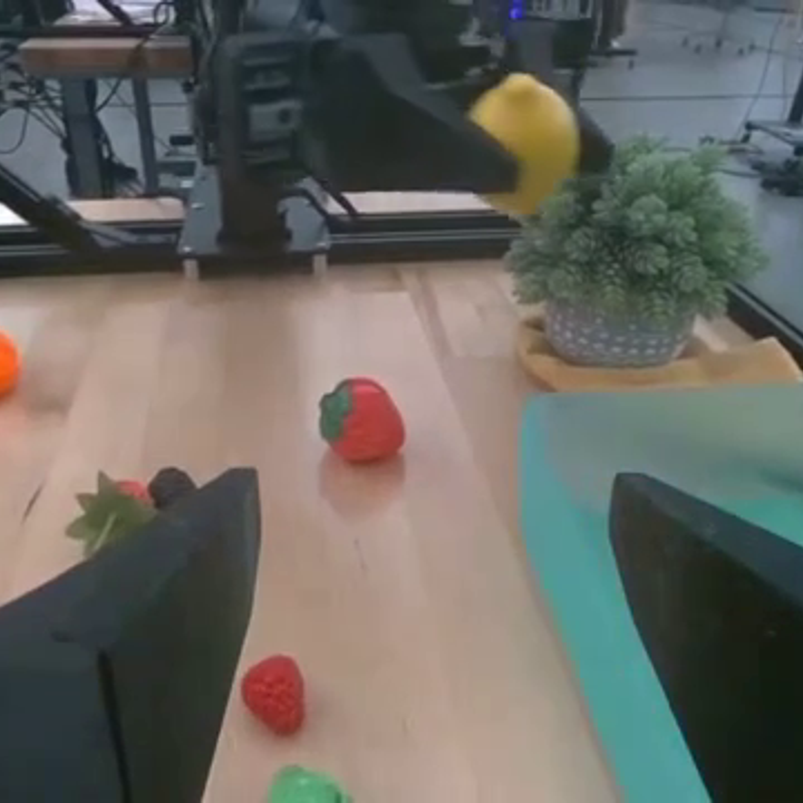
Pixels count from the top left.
(1) Give the distance from the end effector fingertips to the tan wooden dish at pixel <565, 371>. No need to be exact. Don't use digits.
Solution: three hundred sixty-eight millimetres
